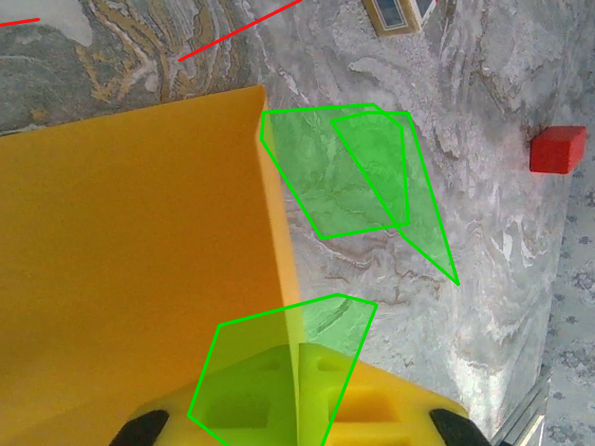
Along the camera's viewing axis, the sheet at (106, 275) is 99mm out.
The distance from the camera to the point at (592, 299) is 582mm.
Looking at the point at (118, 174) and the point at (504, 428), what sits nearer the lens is the point at (118, 174).
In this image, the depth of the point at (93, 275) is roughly 97mm.
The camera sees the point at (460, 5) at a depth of 223mm.
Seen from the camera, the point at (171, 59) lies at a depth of 107mm.
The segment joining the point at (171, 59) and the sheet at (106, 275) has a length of 58mm.
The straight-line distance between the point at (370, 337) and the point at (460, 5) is 184mm.
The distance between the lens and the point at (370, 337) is 207mm.
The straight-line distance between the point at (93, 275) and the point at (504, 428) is 491mm.
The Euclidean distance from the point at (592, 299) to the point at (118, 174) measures 675mm.
